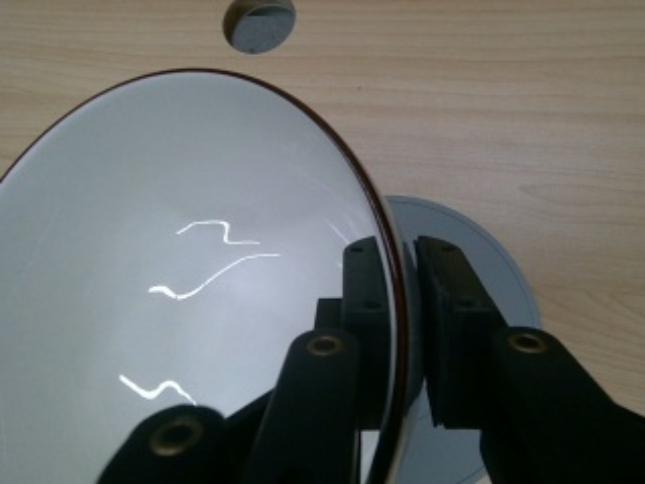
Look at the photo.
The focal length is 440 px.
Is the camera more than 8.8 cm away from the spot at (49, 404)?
yes

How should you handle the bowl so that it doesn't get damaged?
Grip the rim firmly, lower it gently.

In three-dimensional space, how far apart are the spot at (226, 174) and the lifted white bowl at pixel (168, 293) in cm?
6 cm

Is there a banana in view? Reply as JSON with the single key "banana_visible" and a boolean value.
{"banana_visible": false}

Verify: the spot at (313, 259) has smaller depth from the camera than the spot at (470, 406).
no

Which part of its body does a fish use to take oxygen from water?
A fish uses its gills to take oxygen from water.

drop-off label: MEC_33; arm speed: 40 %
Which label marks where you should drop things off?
The drop-off label is MEC_33.

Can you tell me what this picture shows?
A black gripper is holding the rim of a white bowl with a brown edge, above a grey round object on a light wooden surface.

